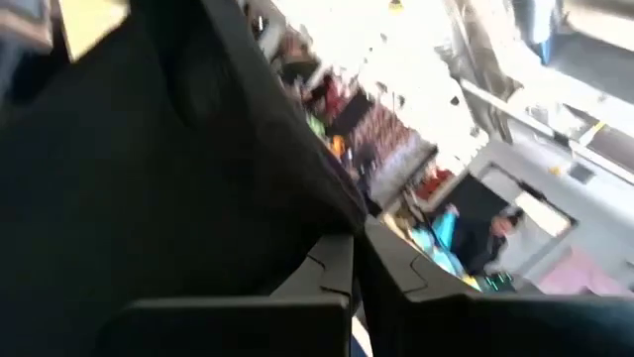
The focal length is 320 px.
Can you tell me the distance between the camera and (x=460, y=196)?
3613mm

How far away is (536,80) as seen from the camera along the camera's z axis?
3663mm

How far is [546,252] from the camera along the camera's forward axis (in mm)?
3325

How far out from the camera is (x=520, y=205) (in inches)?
136.72

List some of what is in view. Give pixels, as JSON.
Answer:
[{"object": "cloth", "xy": [150, 178]}]

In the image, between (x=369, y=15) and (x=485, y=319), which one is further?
(x=369, y=15)

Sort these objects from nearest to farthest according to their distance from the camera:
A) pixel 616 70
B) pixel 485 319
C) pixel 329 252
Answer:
pixel 485 319 < pixel 329 252 < pixel 616 70

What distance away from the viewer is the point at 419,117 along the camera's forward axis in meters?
4.025

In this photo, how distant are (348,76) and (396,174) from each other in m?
1.389

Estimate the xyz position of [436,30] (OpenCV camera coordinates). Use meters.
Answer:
(1.452, -1.820, 3.907)

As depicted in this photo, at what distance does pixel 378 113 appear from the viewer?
4034mm

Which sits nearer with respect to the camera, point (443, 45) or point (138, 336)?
point (138, 336)

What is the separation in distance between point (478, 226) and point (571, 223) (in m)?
0.901

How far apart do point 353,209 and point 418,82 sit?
433.5 centimetres

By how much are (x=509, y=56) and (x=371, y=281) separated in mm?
4453

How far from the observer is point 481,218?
3.485 metres

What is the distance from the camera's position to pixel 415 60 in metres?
4.061

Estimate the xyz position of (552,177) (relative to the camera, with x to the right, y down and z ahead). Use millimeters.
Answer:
(2702, -27, 3670)
